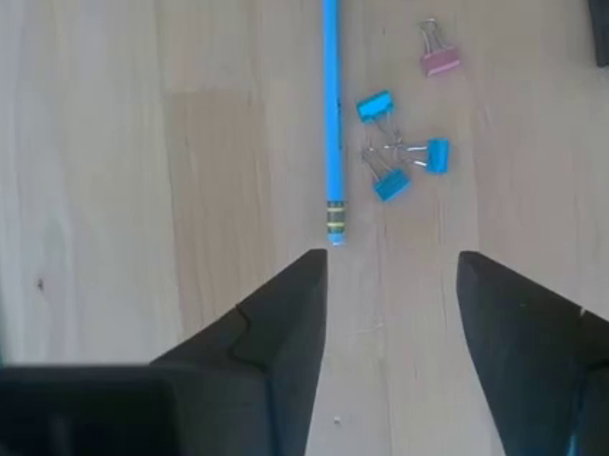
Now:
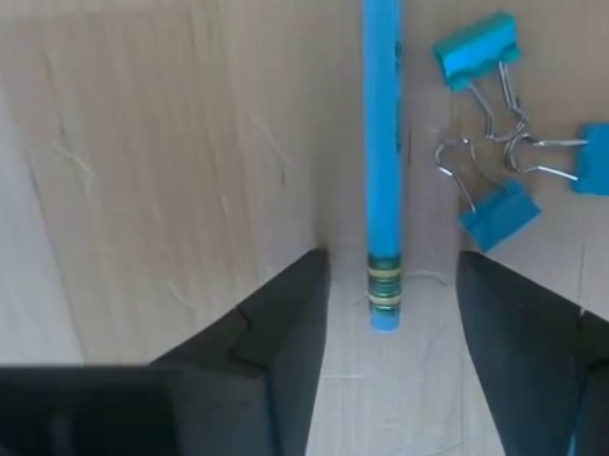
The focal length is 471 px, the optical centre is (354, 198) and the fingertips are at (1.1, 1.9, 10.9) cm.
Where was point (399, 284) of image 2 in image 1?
[343, 217]
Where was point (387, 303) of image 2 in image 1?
[337, 226]
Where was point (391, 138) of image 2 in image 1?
[336, 142]
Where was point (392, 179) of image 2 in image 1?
[338, 163]
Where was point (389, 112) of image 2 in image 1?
[336, 132]
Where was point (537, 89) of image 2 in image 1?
[405, 124]
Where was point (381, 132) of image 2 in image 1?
[331, 139]
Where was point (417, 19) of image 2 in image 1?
[348, 92]
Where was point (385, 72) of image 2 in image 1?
[334, 114]
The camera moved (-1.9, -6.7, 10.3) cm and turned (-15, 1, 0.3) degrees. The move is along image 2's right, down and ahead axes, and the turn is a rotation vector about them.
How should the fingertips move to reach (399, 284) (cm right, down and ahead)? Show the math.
Match in image 1: (343, 217)
Lens distortion: small
Corrected for the turn = (343, 217) rotated by (15, -1, -0.3) degrees = (334, 92)
Shift in y = 92 - 284 = -192 px
Pixels from centre = 92 - 198 = -106 px
Depth = (focal length * move down - pixels from centre * move ahead) / shift = (471 * (-6.7) - (-106) * 10.3) / (-192) = (-3155.7 - (-1091.8)) / (-192) = -2063.9 / (-192) = 10.7 cm
Right of the camera = (x - centre x) * depth / focal length = (399 - 354) * 10.7 / 471 = 1.0 cm
Down from the camera = (y - centre y) * depth / focal length = (284 - 198) * 10.7 / 471 = 2.0 cm
Offset = (right, down, depth) - fingertips = (1.0, 2.0, 10.7) - (1.1, 1.9, 10.9) = (-0.1, 0.1, -0.2) cm
If I closed now, would that point be between the fingertips? yes
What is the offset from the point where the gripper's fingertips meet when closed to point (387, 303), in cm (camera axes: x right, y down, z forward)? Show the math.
Match in image 1: (337, 226)
Lens distortion: small
Corrected for the turn = (337, 226) rotated by (15, -1, -0.3) degrees = (328, 101)
Shift in y = 101 - 303 = -202 px
Pixels from centre = 101 - 198 = -97 px
Depth = (focal length * move down - pixels from centre * move ahead) / shift = (471 * (-6.7) - (-97) * 10.3) / (-202) = (-3155.7 - (-999.1)) / (-202) = -2156.6 / (-202) = 10.7 cm
Right of the camera = (x - centre x) * depth / focal length = (387 - 354) * 10.7 / 471 = 0.7 cm
Down from the camera = (y - centre y) * depth / focal length = (303 - 198) * 10.7 / 471 = 2.4 cm
Offset = (right, down, depth) - fingertips = (0.7, 2.4, 10.7) - (1.1, 1.9, 10.9) = (-0.4, 0.5, -0.2) cm
If I closed now, would that point be between the fingertips? yes
